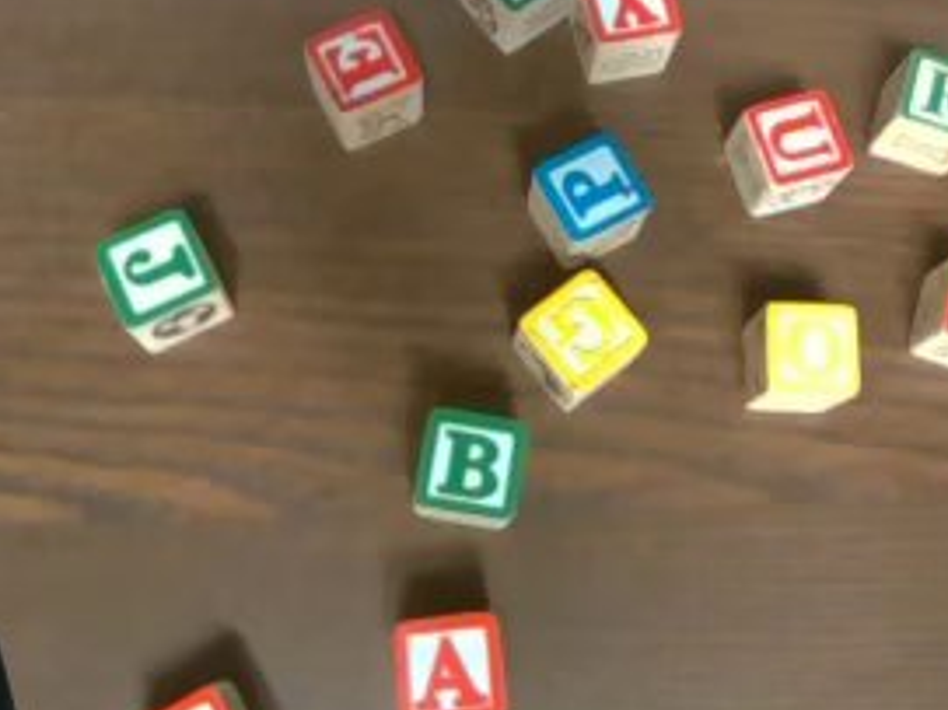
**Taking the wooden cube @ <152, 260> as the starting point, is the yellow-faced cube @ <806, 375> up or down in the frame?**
Down

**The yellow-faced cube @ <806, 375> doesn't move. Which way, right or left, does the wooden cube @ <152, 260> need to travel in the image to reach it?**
Right

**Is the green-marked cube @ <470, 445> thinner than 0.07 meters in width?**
Yep

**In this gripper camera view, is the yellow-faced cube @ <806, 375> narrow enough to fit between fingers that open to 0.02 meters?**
Nope

